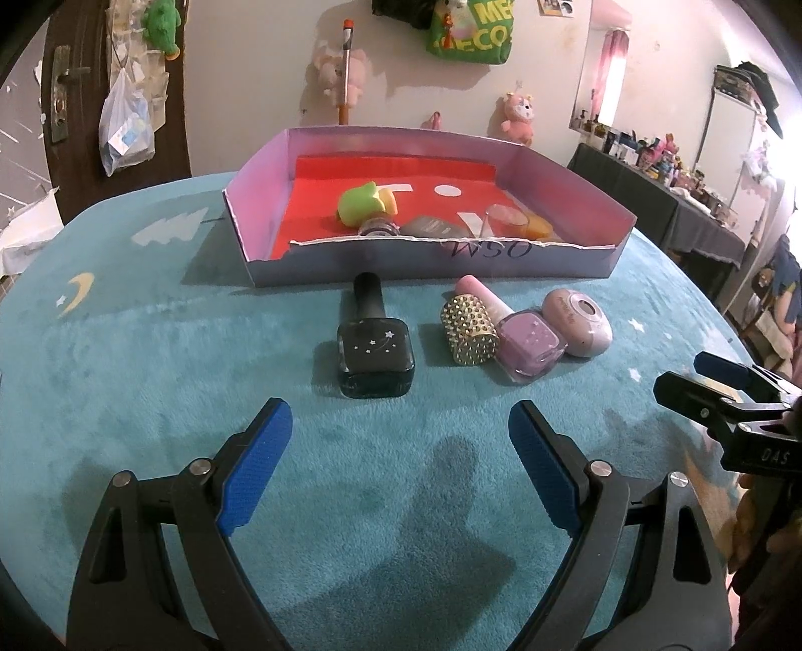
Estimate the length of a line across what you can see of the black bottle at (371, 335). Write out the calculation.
Physical span ≈ 3.3 cm
Endpoints: (337, 335), (409, 335)
Apparent span = 409 − 337 = 72 px
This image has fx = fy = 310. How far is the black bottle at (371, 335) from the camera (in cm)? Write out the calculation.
Distance from the camera = focal length × physical span ÷ apparent span = 310 × 3.3 ÷ 72 = 14.2 cm
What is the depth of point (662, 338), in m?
0.194
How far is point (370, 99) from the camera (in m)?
0.993
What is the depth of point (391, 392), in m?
0.139
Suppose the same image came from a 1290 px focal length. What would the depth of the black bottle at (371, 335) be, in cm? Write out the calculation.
Distance from the camera = focal length × physical span ÷ apparent span = 1290 × 3.3 ÷ 72 = 59.1 cm
